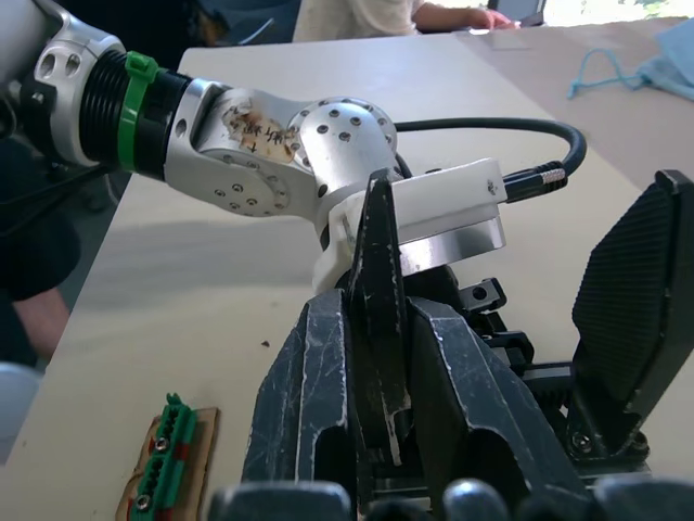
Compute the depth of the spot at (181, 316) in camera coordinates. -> Close to 23.3 cm.
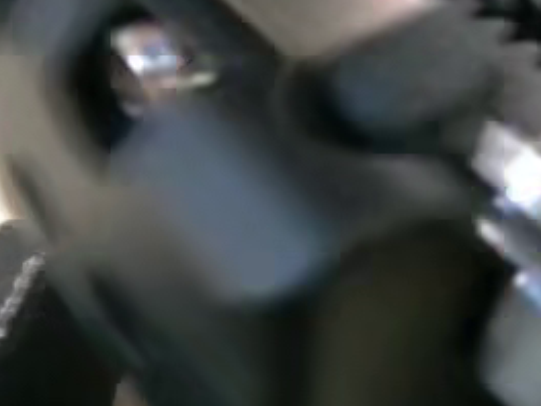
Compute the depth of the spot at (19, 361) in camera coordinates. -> Close to 7.7 cm.
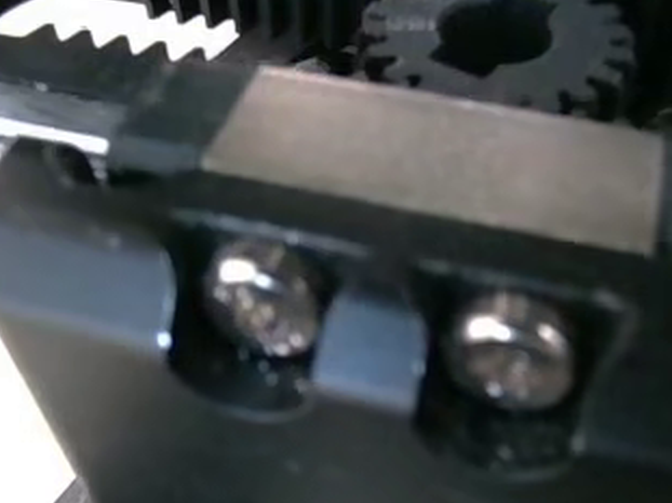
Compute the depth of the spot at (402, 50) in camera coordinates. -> Close to 5.7 cm.
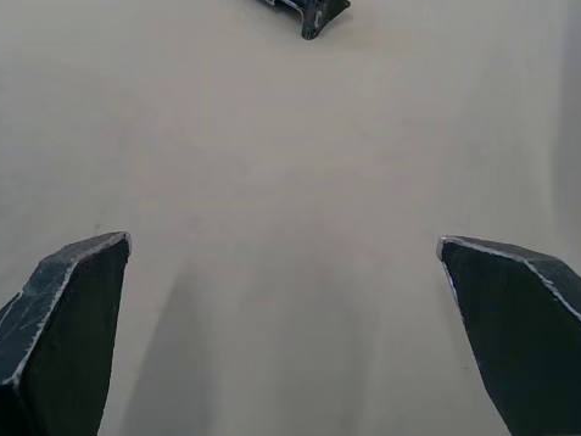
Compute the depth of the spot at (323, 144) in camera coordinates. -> Close to 16.1 cm.
